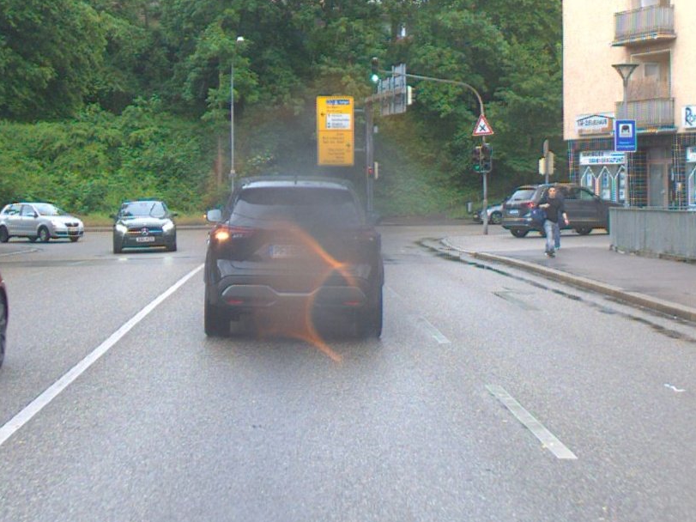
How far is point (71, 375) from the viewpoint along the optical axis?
11.1m

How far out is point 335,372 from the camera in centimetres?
1136

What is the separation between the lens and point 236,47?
75803 millimetres

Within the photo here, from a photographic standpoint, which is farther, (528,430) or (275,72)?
(275,72)

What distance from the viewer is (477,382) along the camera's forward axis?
11009 mm

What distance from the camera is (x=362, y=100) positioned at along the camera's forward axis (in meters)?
77.0

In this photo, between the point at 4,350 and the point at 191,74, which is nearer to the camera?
the point at 4,350

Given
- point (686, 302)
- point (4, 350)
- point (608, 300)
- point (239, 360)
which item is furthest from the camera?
point (608, 300)

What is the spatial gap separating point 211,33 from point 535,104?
18515 millimetres

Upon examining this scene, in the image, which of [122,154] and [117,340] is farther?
[122,154]

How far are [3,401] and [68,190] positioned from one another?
6852 centimetres

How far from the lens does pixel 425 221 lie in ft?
245

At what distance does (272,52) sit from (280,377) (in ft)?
226

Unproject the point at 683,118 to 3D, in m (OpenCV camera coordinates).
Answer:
(10.68, -4.34, 44.14)

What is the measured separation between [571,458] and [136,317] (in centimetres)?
904

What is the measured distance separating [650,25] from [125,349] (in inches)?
1372

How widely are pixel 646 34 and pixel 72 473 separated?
3977cm

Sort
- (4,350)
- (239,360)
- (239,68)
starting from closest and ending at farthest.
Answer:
1. (4,350)
2. (239,360)
3. (239,68)

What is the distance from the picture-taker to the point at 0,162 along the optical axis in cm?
7497

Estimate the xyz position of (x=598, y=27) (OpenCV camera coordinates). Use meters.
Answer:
(8.82, -7.84, 48.55)

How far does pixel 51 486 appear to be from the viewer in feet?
23.2

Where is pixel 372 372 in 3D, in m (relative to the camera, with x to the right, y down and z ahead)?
(0.20, 0.87, 11.53)

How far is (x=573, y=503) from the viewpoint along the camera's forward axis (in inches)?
266
